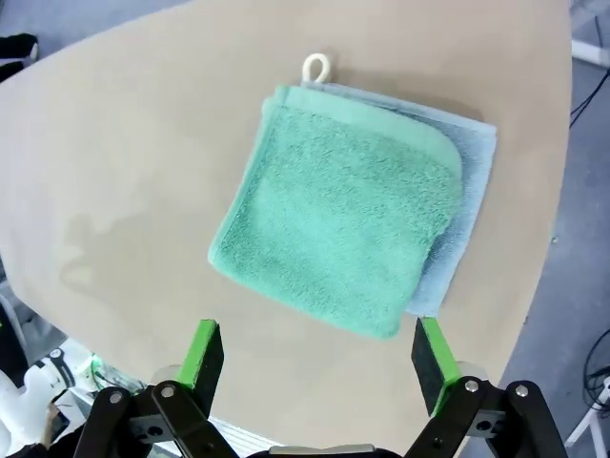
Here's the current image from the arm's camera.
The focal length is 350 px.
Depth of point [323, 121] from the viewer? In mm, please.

The depth is 249 millimetres.

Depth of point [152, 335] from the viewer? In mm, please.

The depth is 498 millimetres.

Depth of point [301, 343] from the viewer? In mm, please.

The depth is 391 millimetres.

